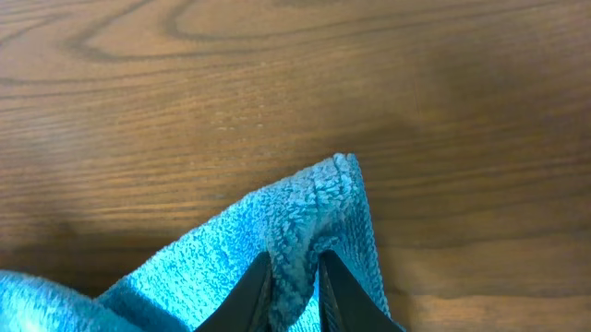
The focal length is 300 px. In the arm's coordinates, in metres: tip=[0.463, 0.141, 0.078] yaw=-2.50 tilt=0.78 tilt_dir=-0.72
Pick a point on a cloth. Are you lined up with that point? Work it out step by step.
Cloth: at (179, 296)
Going straight down, the gripper lands at: (292, 274)
Offset right in the image ≈ -0.065 m
Offset up in the image ≈ -0.012 m
Image right, in the arm's axes = (cos(yaw), sin(yaw)) = (cos(-2.50), sin(-2.50)) = (-0.801, -0.598)
Image up, in the arm's axes = (-sin(yaw), cos(yaw)) = (0.598, -0.801)
Move = offset right × image right + offset up × image up = -0.065 × (-0.801, -0.598) + (-0.012) × (0.598, -0.801) = (0.045, 0.048) m
New position = tip + move = (0.463, 0.141) + (0.045, 0.048) = (0.508, 0.189) m
Distance to move = √(0.045² + 0.048²) = 0.066 m
Lined up (within 0.02 m)? 0.066 ≥ 0.02, so no
